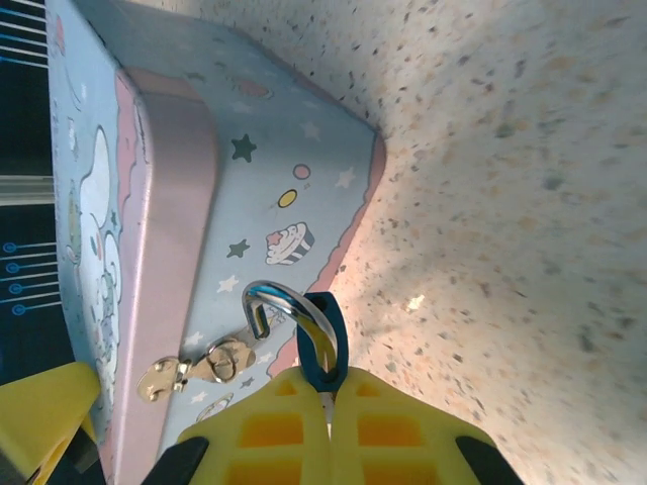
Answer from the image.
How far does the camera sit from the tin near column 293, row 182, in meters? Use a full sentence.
The estimated depth of the tin near column 293, row 182 from the camera is 0.107 m.

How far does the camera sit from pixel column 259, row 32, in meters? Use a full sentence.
The estimated depth of pixel column 259, row 32 from the camera is 0.176 m.

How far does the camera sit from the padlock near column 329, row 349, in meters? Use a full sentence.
The estimated depth of the padlock near column 329, row 349 from the camera is 0.085 m.

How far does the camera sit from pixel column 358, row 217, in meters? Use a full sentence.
The estimated depth of pixel column 358, row 217 from the camera is 0.136 m.

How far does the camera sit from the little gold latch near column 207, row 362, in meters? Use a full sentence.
The estimated depth of the little gold latch near column 207, row 362 from the camera is 0.132 m.

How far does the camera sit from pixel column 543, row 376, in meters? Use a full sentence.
The estimated depth of pixel column 543, row 376 from the camera is 0.096 m.

